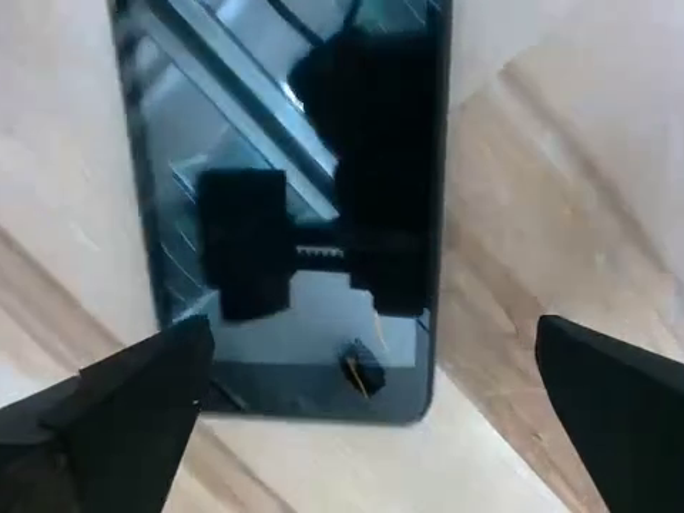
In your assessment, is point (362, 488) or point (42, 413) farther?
point (362, 488)

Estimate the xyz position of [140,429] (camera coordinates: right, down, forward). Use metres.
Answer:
(-0.033, 0.029, 0.075)

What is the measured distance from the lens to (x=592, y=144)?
11.9 cm

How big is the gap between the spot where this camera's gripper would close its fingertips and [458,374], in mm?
39

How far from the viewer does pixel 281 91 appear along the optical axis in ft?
0.382

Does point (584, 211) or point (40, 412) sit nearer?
point (40, 412)

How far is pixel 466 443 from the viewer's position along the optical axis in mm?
138

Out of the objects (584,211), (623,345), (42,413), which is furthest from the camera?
(584,211)

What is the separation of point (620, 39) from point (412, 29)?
0.170 feet

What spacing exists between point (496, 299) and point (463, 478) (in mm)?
57

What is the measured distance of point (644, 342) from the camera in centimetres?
12.3

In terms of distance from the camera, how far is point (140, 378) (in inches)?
2.94

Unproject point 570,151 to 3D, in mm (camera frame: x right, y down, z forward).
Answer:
(59, -27, 120)

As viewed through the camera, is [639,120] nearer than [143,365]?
No

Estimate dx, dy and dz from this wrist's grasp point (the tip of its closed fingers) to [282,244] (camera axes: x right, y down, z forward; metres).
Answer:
(-0.025, -0.023, 0.016)

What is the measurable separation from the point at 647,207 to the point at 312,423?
113mm

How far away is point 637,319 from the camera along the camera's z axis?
4.82 inches

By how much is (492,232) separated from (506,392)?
1.84 inches

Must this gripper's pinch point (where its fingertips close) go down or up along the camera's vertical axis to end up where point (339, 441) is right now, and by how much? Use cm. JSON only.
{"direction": "down", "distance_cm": 3.9}

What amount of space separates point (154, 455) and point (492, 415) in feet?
0.314

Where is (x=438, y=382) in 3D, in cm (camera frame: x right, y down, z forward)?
(2.8, 3.8, 13.7)

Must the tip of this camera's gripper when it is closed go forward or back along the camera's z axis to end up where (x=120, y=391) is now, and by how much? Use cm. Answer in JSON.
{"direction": "back", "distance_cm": 4.0}

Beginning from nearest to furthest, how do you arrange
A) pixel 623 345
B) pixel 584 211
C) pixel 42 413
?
pixel 42 413
pixel 623 345
pixel 584 211

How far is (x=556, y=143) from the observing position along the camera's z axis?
0.120 m

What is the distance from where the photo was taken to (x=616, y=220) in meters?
0.120

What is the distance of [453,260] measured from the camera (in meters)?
0.130
